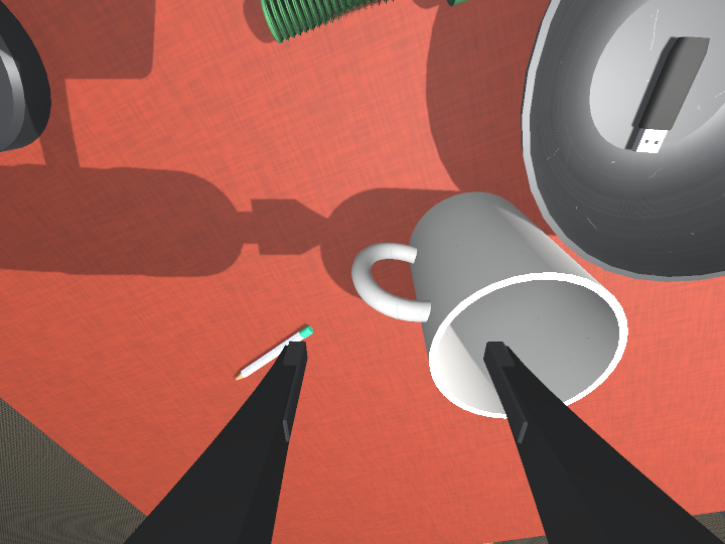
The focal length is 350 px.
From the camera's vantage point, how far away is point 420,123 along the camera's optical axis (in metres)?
0.197

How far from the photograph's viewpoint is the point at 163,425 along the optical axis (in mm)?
334

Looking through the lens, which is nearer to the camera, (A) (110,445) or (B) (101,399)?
(B) (101,399)

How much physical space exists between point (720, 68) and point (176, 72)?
28.3 cm

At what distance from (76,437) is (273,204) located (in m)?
0.336

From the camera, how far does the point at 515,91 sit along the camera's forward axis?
187mm

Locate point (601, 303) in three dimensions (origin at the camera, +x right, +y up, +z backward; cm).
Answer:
(10.0, -1.3, -14.4)

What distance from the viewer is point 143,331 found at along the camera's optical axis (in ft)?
0.911

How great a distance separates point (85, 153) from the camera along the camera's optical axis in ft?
0.689

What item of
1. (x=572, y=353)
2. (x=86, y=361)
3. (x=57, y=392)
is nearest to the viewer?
(x=572, y=353)

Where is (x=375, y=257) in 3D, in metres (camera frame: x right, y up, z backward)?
(0.007, 0.008, -0.193)

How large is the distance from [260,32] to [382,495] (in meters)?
0.429

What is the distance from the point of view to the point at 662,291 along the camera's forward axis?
24.6 centimetres

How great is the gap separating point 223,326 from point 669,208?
0.998 feet

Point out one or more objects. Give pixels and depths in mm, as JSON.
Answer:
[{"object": "USB stick", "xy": [670, 92], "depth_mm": 176}, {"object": "mug", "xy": [521, 315], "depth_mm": 211}, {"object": "pencil", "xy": [274, 353], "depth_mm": 276}, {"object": "bowl", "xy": [600, 130], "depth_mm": 192}]

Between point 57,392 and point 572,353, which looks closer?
point 572,353

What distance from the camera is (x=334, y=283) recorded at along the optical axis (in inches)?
9.86

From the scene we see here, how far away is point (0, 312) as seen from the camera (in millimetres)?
272
